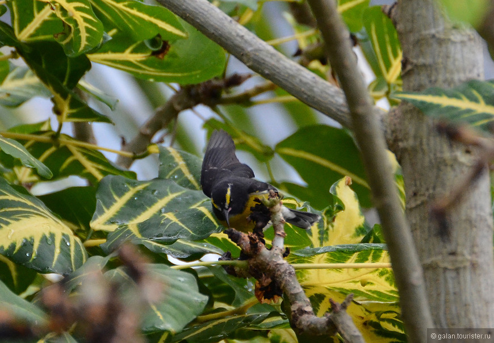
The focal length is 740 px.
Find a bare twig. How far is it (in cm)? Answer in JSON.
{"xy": [188, 102], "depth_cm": 72.1}
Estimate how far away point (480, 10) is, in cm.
32.2
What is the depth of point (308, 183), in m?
0.75
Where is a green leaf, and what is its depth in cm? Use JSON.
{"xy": [168, 62], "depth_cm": 62.7}
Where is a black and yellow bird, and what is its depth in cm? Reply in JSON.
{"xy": [240, 190], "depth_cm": 71.7}
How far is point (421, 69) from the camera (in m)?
0.49
